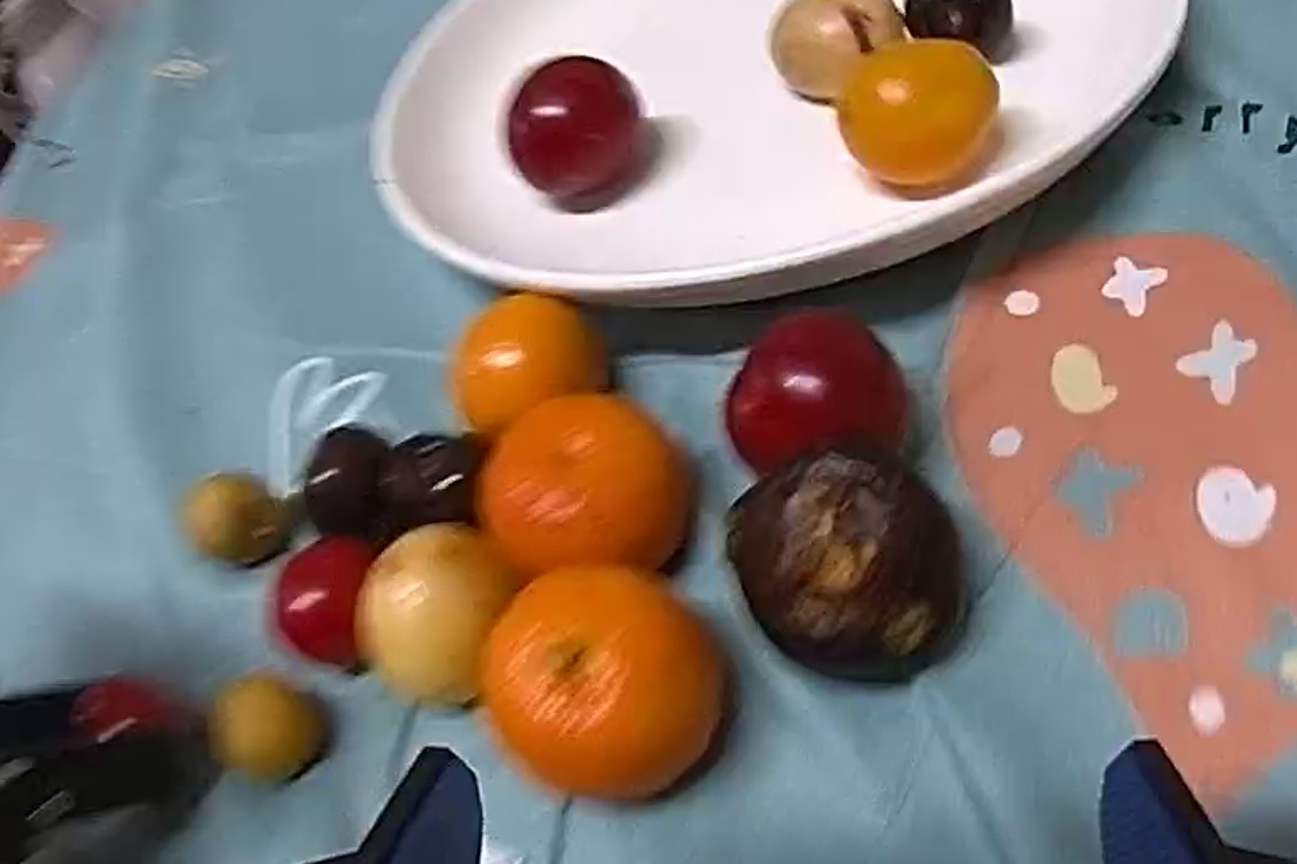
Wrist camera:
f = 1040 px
Give me the width of the brown wrinkled fruit @ column 847, row 560, please.
Answer:
4.1 cm
